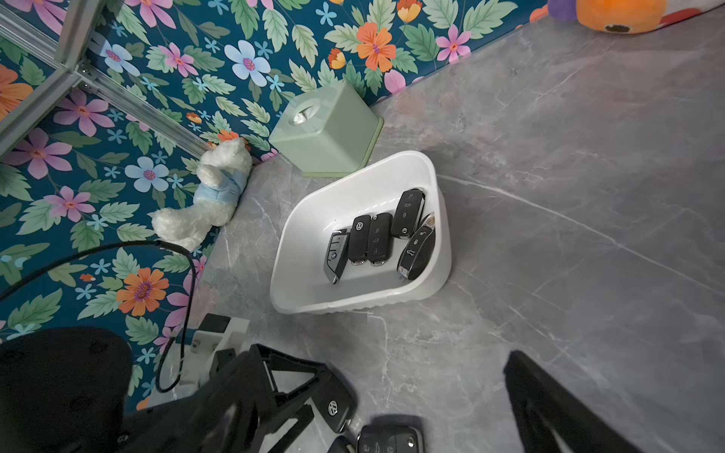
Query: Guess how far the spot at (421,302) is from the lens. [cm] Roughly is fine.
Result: approx. 28 cm
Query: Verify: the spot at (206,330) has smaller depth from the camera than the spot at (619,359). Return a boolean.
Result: false
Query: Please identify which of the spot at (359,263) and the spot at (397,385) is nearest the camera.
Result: the spot at (397,385)
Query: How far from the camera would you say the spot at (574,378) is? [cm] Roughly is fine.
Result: approx. 19 cm
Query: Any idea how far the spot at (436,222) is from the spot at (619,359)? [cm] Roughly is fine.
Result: approx. 16 cm
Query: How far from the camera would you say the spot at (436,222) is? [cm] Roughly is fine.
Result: approx. 24 cm
